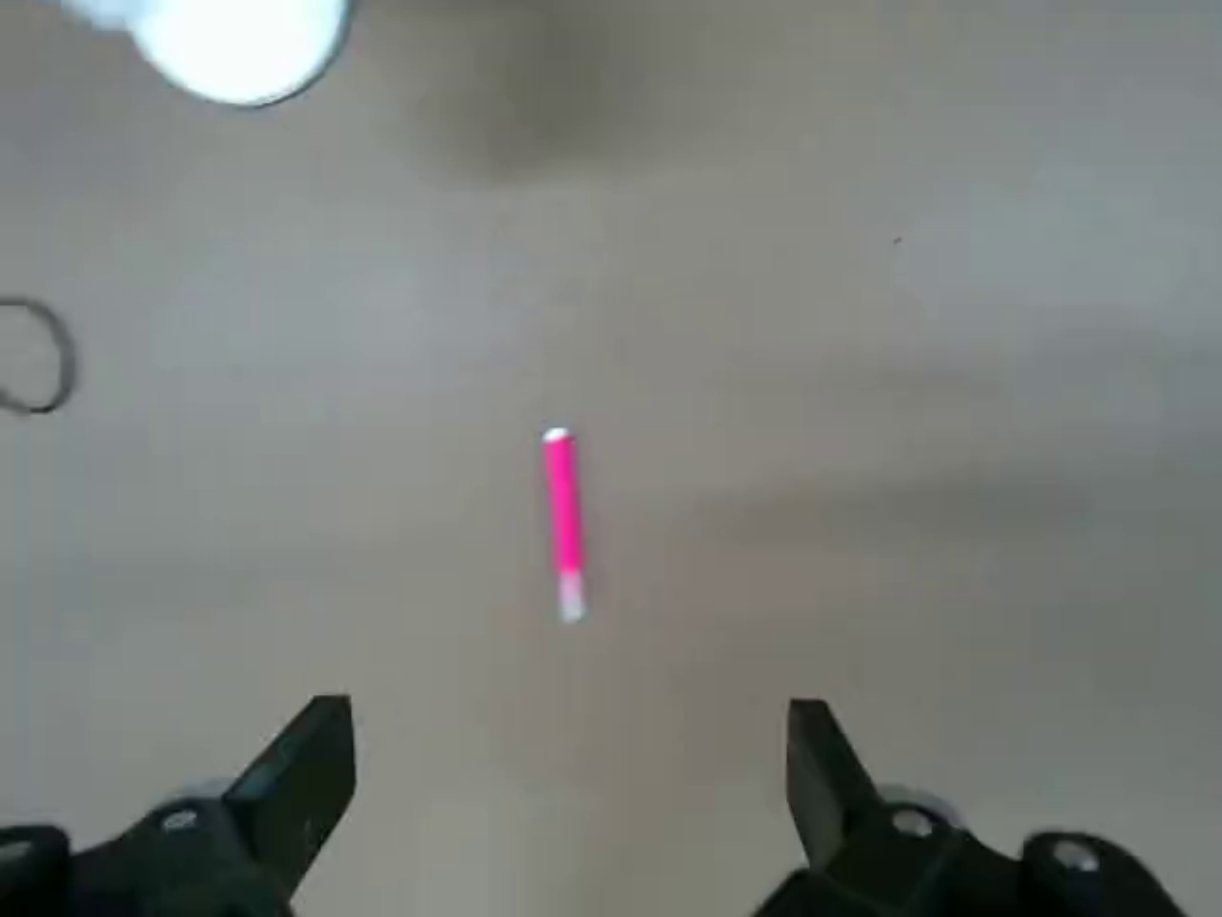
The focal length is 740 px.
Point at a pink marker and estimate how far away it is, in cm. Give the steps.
Location: (558, 440)
Opposite edges: (557, 428), (575, 622)
Apparent span = sqrt((575 - 557)^2 + (622 - 428)^2) = 195 px
Physical span: about 13.7 cm
Depth = focal length * physical span / apparent span = 740 * 13.7 / 195 = 52.0 cm
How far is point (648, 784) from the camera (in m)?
0.55
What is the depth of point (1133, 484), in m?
0.49
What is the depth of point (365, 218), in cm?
48.5
